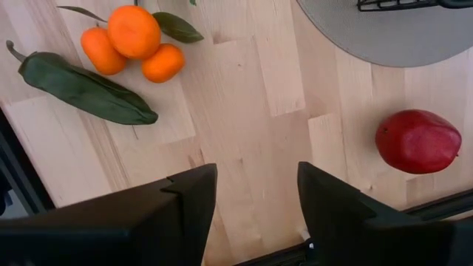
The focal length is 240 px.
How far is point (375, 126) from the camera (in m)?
0.326
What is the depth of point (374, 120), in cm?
32.3
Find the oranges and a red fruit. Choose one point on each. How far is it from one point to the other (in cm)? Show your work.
Oranges: at (133, 41), depth ≈ 20.2 cm
Red fruit: at (417, 140), depth ≈ 26.8 cm
Gap in the image plane ≈ 30.9 cm
Depth gap = 26.8 - 20.2 = 6.6 cm
Straight-line distance = √(gap in the image plane² + depth gap²) = √(30.9² + 6.6²) = 31.6 cm
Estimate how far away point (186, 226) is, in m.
0.067
